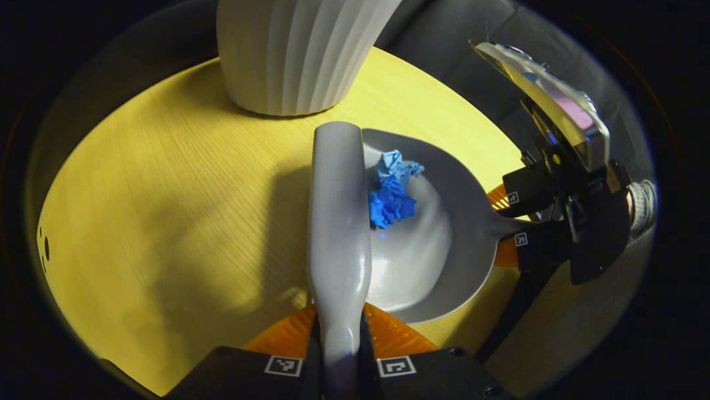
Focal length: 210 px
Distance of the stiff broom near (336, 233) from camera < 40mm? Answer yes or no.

No.

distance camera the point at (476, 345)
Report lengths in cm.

18.8cm.

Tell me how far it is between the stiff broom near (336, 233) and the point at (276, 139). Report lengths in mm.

167mm.

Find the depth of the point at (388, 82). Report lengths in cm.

32.0cm.

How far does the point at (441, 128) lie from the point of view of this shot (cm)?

30.3cm.

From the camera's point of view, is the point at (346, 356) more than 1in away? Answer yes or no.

Yes.

